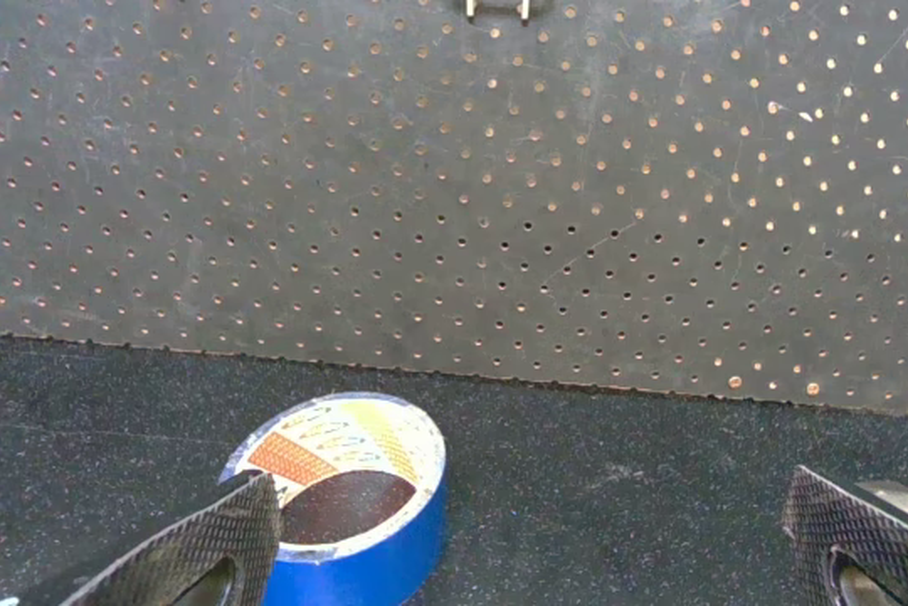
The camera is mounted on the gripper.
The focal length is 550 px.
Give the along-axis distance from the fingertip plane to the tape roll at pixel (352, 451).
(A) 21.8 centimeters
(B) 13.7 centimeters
(B)
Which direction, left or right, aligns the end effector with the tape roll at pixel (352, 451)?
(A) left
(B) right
(A)
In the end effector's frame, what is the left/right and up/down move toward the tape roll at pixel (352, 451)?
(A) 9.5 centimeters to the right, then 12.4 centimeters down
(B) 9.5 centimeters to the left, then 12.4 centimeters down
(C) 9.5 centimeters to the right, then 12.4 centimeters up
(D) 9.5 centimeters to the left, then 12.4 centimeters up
(B)
